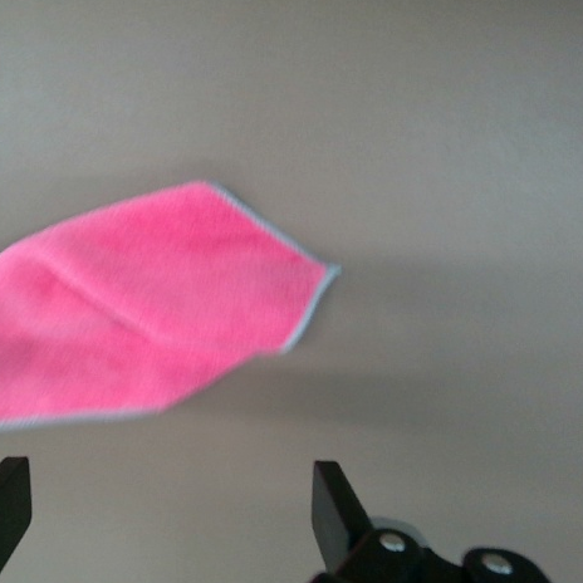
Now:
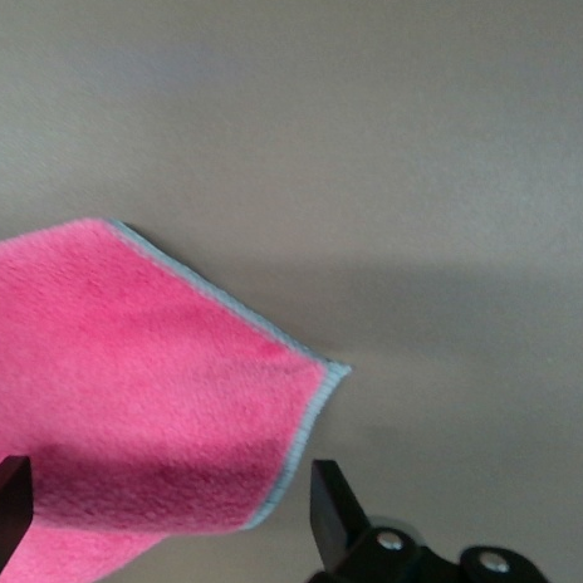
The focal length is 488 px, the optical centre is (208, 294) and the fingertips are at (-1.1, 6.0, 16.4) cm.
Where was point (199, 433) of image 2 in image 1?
[259, 299]
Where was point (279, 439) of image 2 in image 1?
[301, 303]
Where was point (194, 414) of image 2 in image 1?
[255, 289]
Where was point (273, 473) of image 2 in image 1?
[298, 320]
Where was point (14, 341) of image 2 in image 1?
[155, 249]
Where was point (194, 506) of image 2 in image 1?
[257, 337]
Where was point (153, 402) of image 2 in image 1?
[233, 283]
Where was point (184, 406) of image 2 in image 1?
[249, 285]
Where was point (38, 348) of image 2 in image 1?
[168, 253]
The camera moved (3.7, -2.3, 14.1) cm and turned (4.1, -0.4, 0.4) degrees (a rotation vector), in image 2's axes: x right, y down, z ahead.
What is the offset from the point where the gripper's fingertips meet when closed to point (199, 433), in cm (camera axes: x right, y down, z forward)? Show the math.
In image 1: (259, 299)
Lens distortion: small
Corrected for the turn = (259, 299) rotated by (-4.1, 0.4, -0.4) degrees = (263, 334)
Shift in y = 334 − 433 = -99 px
Pixels from centre = 334 − 294 = 40 px
Depth = (focal length × move down − pixels from centre × move ahead) / shift = (488 × (-2.3) − 40 × 14.1) / (-99) = (-1122.4 − 564) / (-99) = -1686.4 / (-99) = 17.0 cm
Right of the camera = (x − centre x) × depth / focal length = (199 − 208) × 17.0 / 488 = -0.3 cm
Down from the camera = (y − centre y) × depth / focal length = (433 − 294) × 17.0 / 488 = 4.8 cm
From the fingertips = (right, down, depth) − fingertips = (-0.3, 4.8, 17.0) − (-1.1, 6.0, 16.4) = (0.8, -1.2, 0.6) cm
Between the fingers? maybe
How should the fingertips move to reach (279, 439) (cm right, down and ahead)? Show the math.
In image 1: (301, 303)
Lens distortion: small
Corrected for the turn = (301, 303) rotated by (-4.1, 0.4, -0.4) degrees = (305, 337)
Shift in y = 337 − 439 = -102 px
Pixels from centre = 337 − 294 = 43 px
Depth = (focal length × move down − pixels from centre × move ahead) / shift = (488 × (-2.3) − 43 × 14.1) / (-102) = (-1122.4 − 606.3) / (-102) = -1728.7 / (-102) = 16.9 cm
Right of the camera = (x − centre x) × depth / focal length = (279 − 208) × 16.9 / 488 = 2.5 cm
Down from the camera = (y − centre y) × depth / focal length = (439 − 294) × 16.9 / 488 = 5.0 cm
From the fingertips = (right, down, depth) − fingertips = (2.5, 5.0, 16.9) − (-1.1, 6.0, 16.4) = (3.6, -1.0, 0.5) cm
Between the fingers? maybe
